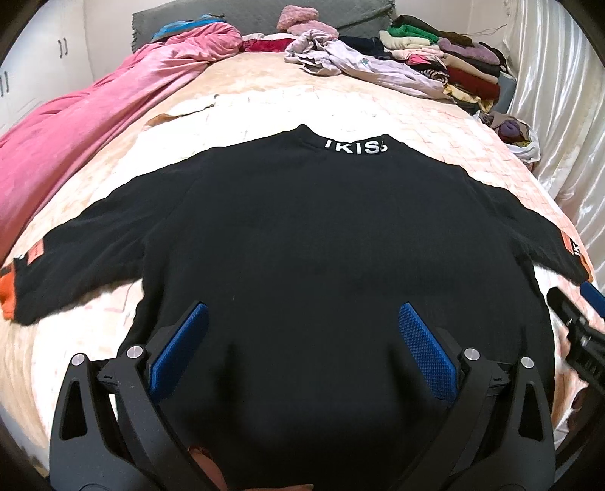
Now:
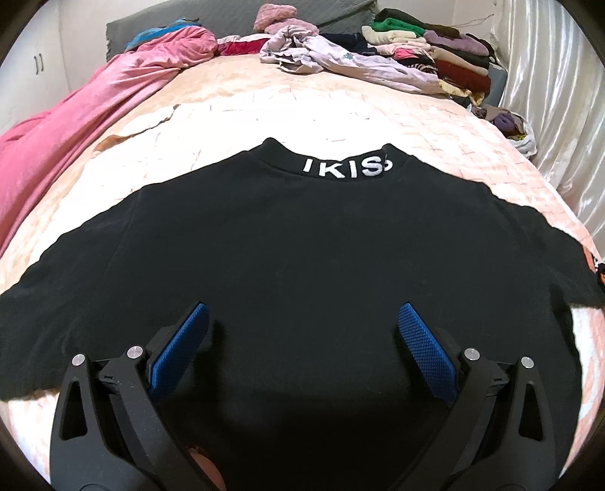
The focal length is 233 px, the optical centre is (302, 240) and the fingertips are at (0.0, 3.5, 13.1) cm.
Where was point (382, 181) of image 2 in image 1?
[379, 158]
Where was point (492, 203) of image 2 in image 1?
[466, 181]
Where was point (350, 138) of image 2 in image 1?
[359, 129]
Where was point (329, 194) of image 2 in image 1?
[342, 162]
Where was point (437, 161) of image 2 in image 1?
[425, 149]
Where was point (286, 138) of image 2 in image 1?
[313, 125]
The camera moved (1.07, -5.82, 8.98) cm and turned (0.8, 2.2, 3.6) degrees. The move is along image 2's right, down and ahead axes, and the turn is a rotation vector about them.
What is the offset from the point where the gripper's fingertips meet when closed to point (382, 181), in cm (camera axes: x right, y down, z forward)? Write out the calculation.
Same point in image 1: (379, 158)
Lens distortion: too large to triangulate
Depth by eye ≈ 19.8 cm
Right of the camera ≈ 7.3 cm
Down from the camera ≈ -5.4 cm
From the fingertips = (right, down, depth) − fingertips = (7.3, -5.4, 19.8) − (0.0, 3.5, 13.1) = (7.3, -8.9, 6.7) cm
Between the fingers? no
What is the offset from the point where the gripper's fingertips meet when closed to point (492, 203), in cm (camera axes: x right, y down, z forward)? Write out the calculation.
Same point in image 1: (466, 181)
Lens distortion: too large to triangulate
Depth by eye ≈ 18.8 cm
Right of the camera ≈ 20.7 cm
Down from the camera ≈ -4.1 cm
From the fingertips = (right, down, depth) − fingertips = (20.7, -4.1, 18.8) − (0.0, 3.5, 13.1) = (20.7, -7.6, 5.7) cm
Between the fingers? no
